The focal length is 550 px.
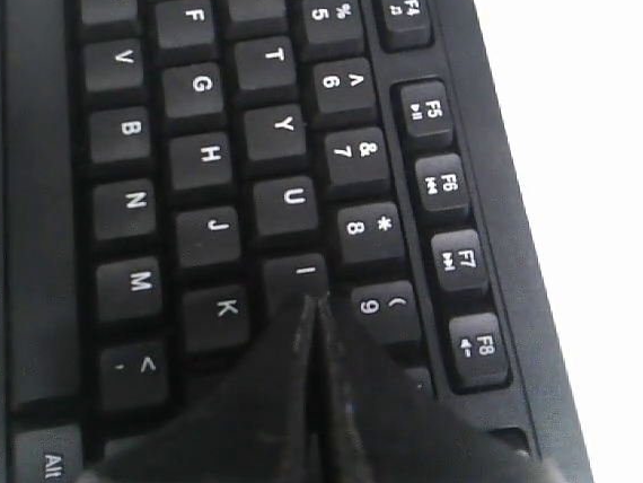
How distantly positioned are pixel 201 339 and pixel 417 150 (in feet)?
0.223

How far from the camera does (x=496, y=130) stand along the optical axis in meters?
0.139

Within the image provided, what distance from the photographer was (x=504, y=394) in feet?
0.415

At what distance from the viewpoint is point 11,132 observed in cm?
13.6

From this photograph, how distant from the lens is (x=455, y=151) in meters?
0.137

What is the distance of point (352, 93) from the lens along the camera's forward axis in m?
0.137

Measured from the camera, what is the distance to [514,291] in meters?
0.131

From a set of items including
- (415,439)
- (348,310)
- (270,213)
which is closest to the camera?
(415,439)

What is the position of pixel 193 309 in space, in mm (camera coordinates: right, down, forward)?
(-29, 15, 126)

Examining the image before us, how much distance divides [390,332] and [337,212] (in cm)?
3.0

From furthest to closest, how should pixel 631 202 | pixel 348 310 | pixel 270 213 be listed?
pixel 631 202
pixel 270 213
pixel 348 310

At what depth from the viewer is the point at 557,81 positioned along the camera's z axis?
0.538 ft

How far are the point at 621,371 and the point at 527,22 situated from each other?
10.3 cm

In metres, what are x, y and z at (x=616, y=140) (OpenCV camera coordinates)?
(0.084, -0.029, 0.161)

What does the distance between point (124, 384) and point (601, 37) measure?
16.3cm

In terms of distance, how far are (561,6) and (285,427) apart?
0.517 feet

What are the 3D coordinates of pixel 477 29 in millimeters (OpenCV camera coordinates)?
(41, -55, 144)

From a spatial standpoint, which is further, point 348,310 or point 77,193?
point 77,193

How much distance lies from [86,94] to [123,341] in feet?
0.204

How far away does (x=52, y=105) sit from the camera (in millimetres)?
136

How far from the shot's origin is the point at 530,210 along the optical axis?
0.157 meters

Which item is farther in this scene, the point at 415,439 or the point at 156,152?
the point at 156,152

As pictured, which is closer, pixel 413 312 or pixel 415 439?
pixel 415 439
